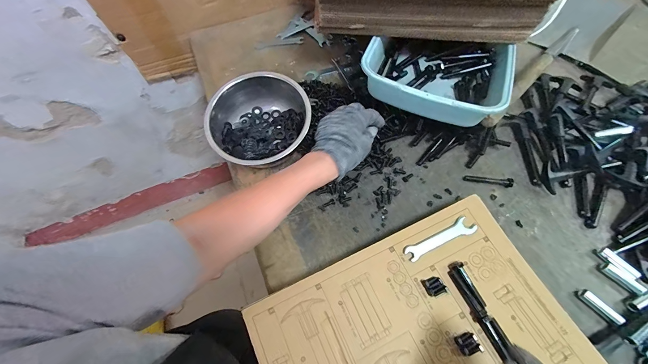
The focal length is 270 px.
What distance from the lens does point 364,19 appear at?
457mm

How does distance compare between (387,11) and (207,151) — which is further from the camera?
(207,151)

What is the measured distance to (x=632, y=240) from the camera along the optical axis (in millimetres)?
414

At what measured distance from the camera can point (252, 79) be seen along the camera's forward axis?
1.569 feet

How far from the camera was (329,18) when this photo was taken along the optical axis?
0.452 m

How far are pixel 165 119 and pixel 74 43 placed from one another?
0.952 feet

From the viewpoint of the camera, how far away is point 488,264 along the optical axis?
0.384 meters

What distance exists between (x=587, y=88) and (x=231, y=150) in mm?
721

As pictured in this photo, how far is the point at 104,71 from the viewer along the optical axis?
65.4 centimetres

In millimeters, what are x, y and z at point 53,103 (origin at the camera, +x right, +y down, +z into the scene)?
(-661, -192, 670)

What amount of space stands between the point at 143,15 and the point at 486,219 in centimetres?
79.4

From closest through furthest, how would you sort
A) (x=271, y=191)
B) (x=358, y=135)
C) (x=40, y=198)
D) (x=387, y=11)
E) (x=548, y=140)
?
1. (x=271, y=191)
2. (x=358, y=135)
3. (x=387, y=11)
4. (x=548, y=140)
5. (x=40, y=198)

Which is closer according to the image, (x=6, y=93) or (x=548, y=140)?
(x=548, y=140)

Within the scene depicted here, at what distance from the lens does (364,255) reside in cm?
38.6

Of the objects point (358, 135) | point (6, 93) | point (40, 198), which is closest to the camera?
point (358, 135)

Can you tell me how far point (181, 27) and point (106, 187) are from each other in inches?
27.16

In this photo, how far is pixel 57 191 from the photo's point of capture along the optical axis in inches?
35.26

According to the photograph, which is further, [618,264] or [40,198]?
[40,198]

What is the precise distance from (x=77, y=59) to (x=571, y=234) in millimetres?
1019

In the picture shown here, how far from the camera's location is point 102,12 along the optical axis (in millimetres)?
572

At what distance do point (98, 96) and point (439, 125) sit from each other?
32.42 inches

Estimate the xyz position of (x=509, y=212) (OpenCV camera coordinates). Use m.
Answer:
(0.305, 0.050, 0.449)

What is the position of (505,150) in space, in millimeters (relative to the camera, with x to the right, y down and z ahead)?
(334, -59, 503)
